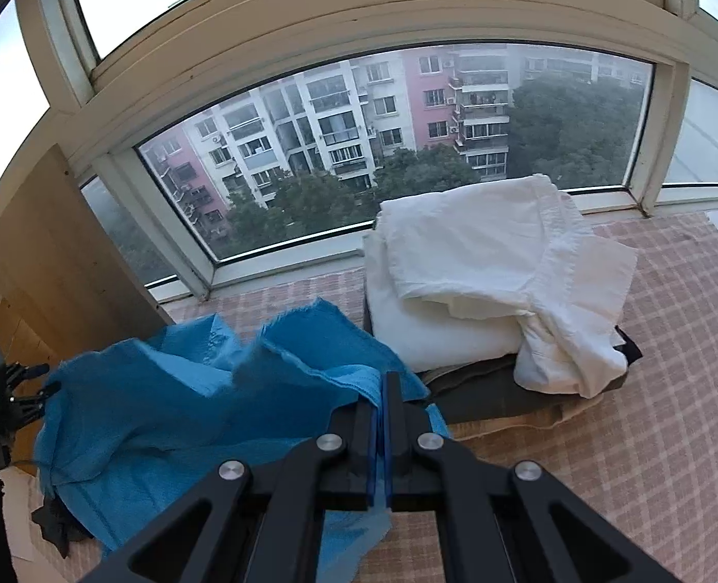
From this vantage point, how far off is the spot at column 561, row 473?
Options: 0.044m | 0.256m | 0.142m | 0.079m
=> 0.256m
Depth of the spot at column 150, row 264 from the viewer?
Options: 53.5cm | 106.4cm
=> 53.5cm
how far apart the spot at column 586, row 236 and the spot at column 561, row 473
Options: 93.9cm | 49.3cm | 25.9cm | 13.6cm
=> 25.9cm
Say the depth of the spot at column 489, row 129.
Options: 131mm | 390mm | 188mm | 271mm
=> 390mm
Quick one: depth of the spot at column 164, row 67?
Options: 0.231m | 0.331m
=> 0.231m
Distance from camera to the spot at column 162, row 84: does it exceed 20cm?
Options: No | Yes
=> Yes
